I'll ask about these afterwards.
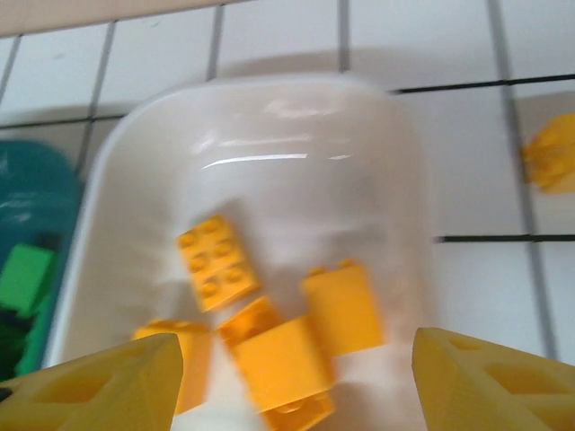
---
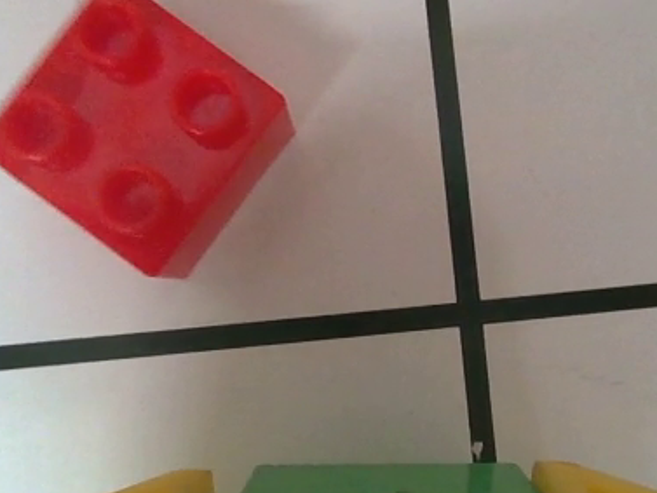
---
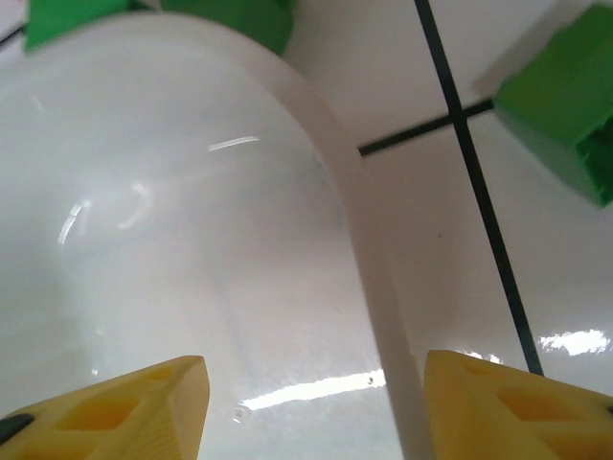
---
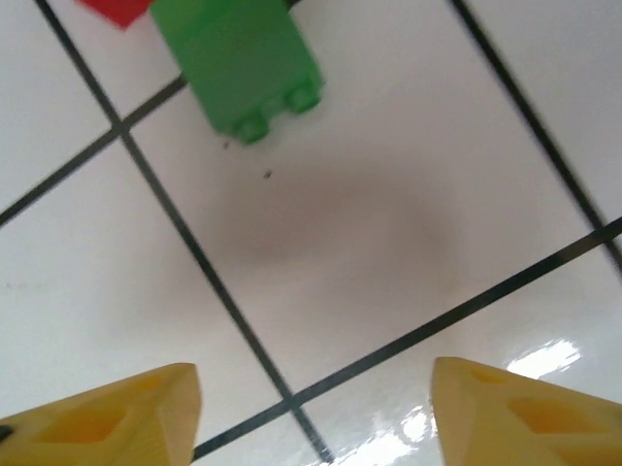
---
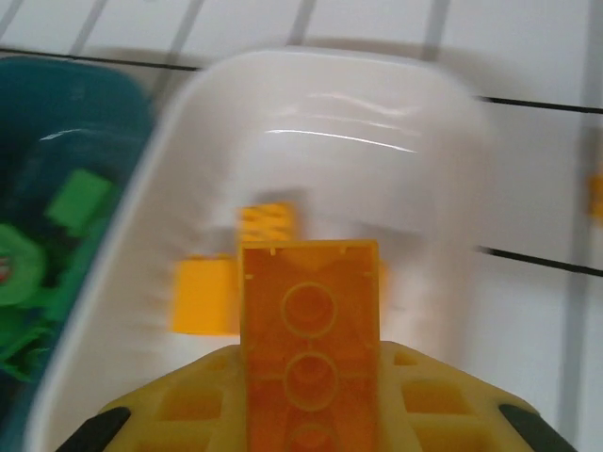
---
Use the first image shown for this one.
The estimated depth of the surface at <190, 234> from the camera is 207mm.
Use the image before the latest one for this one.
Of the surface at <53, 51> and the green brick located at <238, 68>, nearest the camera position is the green brick located at <238, 68>.
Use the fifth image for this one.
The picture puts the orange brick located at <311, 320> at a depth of 80mm.
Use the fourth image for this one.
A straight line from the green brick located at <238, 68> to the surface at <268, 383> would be 91mm long.
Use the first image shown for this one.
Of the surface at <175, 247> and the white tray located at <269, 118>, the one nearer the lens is the white tray located at <269, 118>.
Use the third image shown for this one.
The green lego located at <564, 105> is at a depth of 89mm.
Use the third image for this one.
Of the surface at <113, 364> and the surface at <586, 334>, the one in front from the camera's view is the surface at <586, 334>.
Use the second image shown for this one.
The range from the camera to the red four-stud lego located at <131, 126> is 95mm.
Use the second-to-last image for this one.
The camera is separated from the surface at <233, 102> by 106mm.
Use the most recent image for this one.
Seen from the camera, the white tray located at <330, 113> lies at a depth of 222mm.
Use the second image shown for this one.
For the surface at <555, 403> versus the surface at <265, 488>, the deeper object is the surface at <555, 403>.
